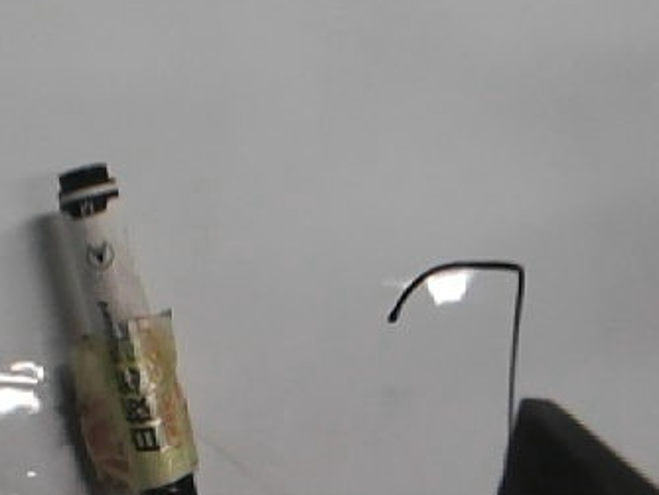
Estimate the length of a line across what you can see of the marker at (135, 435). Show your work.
True size ≈ 2.7 cm
Endpoints: (87, 445), (190, 425)
Size in pixels = √((190 - 87)² + (445 - 425)²) = 105 px
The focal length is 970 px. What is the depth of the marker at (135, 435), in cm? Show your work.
Depth = focal length × true size / size in pixels = 970 × 2.7 / 105 = 24.9 cm
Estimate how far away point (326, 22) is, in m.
0.315
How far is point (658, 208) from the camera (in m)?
0.389
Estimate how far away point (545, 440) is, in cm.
10.2
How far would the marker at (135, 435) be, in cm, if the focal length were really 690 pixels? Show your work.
Depth = focal length × true size / size in pixels = 690 × 2.7 / 105 = 17.7 cm
